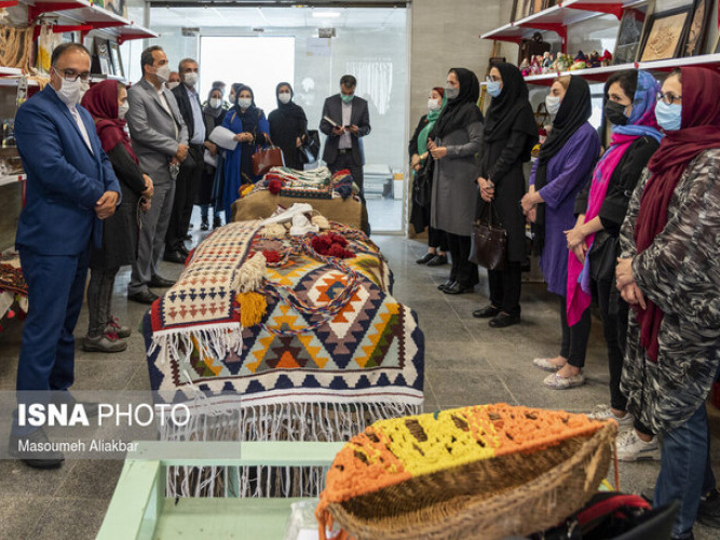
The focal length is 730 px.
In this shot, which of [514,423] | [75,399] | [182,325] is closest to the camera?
[514,423]

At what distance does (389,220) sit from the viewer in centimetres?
873

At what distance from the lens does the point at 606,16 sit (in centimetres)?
508

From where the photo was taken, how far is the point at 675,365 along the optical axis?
2.19 meters

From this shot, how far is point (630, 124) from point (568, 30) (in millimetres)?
3140

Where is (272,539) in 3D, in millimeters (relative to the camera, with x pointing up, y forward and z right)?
(-548, 1493, -178)

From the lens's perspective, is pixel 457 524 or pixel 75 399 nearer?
pixel 457 524

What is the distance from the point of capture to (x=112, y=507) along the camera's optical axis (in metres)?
1.39

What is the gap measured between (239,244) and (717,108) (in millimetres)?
1935

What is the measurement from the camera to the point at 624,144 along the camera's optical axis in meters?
2.98

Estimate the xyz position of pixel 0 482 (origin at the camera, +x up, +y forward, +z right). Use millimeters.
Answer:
(-765, 2642, -1297)

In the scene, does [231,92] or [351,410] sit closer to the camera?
[351,410]

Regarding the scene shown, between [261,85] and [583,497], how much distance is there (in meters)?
8.15

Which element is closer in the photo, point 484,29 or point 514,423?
point 514,423

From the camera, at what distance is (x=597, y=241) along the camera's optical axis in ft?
10.1

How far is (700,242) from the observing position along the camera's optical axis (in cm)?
206

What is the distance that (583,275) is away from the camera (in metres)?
3.23

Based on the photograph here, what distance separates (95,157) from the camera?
305 centimetres

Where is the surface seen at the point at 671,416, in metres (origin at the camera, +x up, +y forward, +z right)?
(-0.44, 2.21, 0.93)

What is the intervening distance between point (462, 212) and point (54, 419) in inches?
126

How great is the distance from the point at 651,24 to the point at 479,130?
4.64ft

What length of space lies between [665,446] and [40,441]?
7.37ft

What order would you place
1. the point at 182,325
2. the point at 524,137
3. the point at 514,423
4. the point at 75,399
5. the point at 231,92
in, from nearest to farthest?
1. the point at 514,423
2. the point at 182,325
3. the point at 75,399
4. the point at 524,137
5. the point at 231,92
